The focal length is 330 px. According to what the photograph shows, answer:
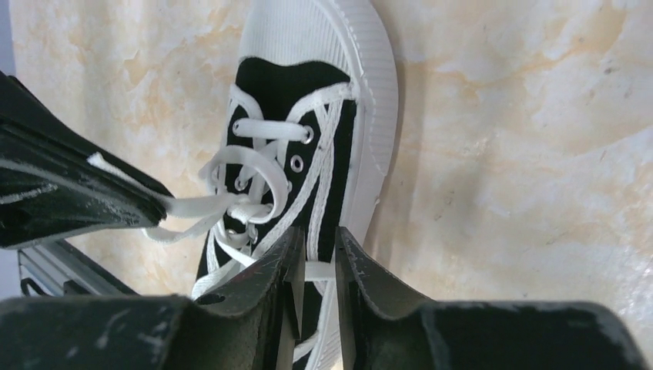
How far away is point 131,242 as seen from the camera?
368 mm

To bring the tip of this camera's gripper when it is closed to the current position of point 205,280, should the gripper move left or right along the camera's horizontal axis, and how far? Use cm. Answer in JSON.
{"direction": "left", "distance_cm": 5.9}

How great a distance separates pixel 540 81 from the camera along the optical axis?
0.145m

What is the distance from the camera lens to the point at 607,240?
0.458ft

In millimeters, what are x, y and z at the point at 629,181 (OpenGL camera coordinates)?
(123, 2, -133)

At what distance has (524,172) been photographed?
15.3 cm

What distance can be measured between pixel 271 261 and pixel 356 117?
86 mm

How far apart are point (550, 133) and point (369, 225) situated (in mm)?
103

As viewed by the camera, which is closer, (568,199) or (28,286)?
(568,199)

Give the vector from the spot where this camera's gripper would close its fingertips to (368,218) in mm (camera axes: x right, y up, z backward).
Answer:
(27, 3, -34)

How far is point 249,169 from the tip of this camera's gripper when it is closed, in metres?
0.053

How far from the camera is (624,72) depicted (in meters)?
0.130

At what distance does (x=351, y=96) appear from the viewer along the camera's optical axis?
0.156 m

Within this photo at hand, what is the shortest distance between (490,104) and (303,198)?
0.330 ft

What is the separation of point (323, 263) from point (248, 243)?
0.040 m

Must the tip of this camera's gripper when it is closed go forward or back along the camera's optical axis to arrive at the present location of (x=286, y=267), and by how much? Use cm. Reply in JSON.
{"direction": "back", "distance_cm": 5.4}

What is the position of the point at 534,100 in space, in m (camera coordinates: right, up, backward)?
(0.093, 0.039, -0.147)

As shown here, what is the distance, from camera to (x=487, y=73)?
0.156 metres

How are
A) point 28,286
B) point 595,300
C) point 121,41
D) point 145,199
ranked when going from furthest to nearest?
point 28,286 > point 121,41 > point 595,300 > point 145,199

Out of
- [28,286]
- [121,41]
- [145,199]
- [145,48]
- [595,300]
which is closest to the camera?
[145,199]

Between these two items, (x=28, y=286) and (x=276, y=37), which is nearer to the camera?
(x=276, y=37)

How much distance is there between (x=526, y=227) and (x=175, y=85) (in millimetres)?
283

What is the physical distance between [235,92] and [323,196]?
79 mm

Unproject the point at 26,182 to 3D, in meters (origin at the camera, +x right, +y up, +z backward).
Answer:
(-0.113, 0.002, -0.124)

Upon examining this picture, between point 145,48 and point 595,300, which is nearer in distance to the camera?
point 595,300

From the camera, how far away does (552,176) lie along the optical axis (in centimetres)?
14.8

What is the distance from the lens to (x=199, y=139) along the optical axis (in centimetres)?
27.9
